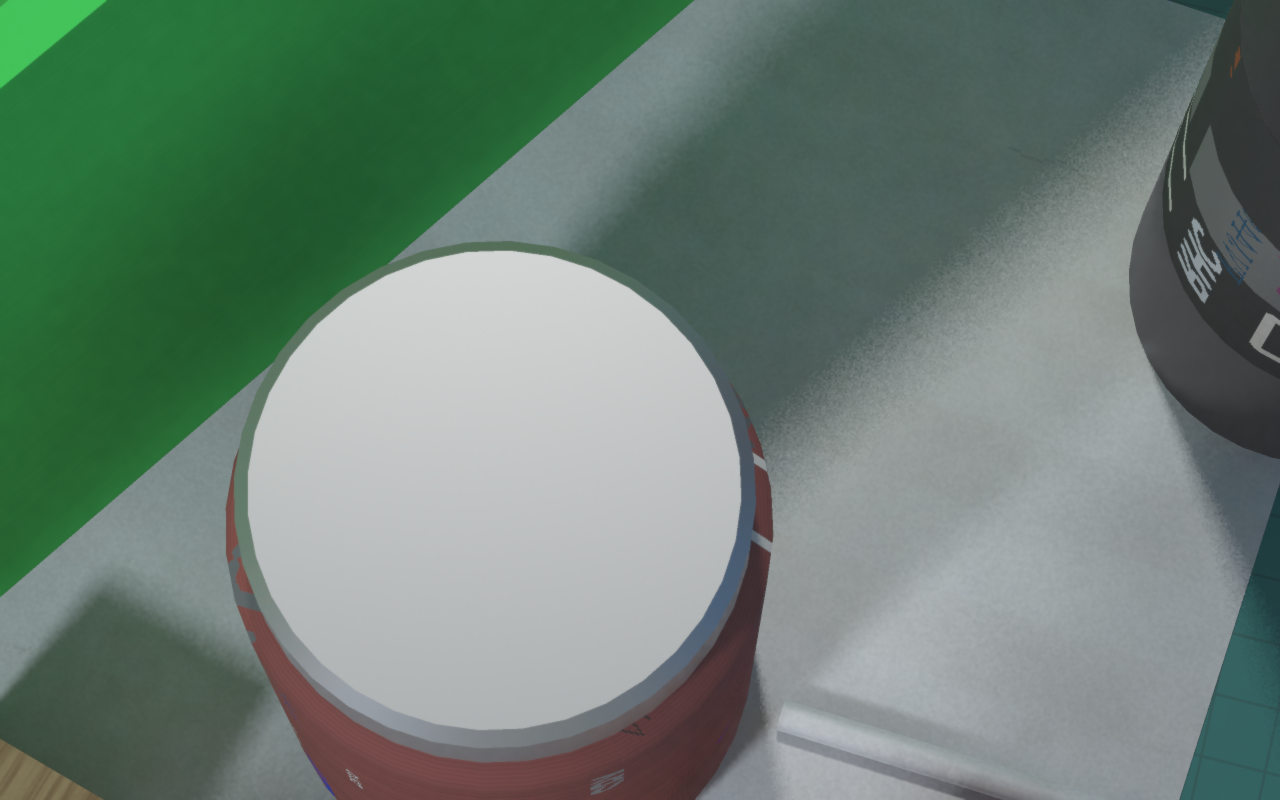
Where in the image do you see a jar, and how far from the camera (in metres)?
[502,534], 0.482 metres

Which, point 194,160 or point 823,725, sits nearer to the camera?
point 194,160

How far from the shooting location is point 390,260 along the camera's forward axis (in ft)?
1.99

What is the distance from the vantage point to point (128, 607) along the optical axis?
1.944ft

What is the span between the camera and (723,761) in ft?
1.92

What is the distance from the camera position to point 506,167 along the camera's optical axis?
612 millimetres

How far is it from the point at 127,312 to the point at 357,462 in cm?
6.2

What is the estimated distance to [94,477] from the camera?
580 millimetres

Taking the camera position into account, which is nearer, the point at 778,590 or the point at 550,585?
the point at 550,585

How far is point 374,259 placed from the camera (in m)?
0.60

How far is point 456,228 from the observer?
609mm

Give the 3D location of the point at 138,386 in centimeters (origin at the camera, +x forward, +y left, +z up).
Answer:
(56.1, 7.6, 0.2)

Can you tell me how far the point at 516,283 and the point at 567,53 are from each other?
10.7 cm

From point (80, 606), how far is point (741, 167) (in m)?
0.13

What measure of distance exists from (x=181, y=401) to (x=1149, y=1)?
175 mm

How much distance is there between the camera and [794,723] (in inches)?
22.95

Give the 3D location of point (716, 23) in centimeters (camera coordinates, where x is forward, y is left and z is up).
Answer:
(61.9, -1.3, 6.3)

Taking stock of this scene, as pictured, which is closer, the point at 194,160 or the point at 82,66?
the point at 82,66
